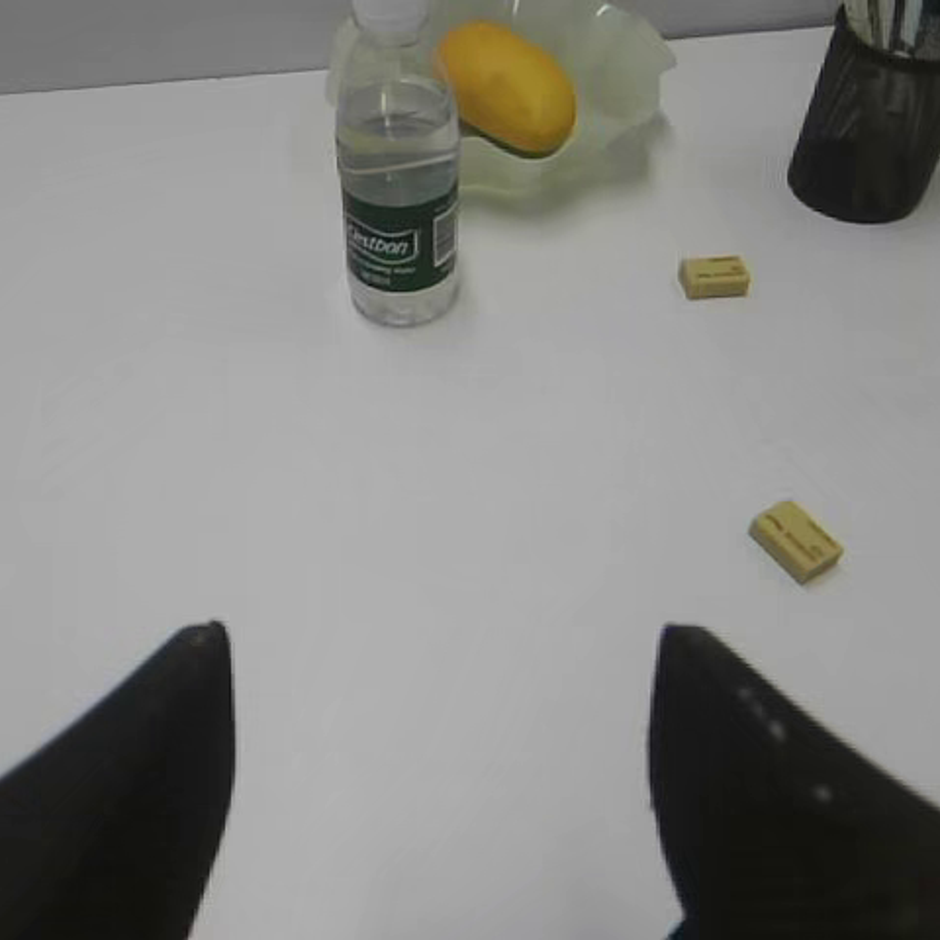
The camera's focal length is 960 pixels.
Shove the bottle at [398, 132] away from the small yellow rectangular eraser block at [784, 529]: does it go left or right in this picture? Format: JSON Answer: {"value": "left"}
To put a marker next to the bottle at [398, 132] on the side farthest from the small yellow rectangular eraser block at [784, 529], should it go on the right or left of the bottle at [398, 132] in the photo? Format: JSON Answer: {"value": "left"}
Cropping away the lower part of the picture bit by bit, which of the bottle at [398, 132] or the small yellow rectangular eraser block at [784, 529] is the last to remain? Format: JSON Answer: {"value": "the bottle"}
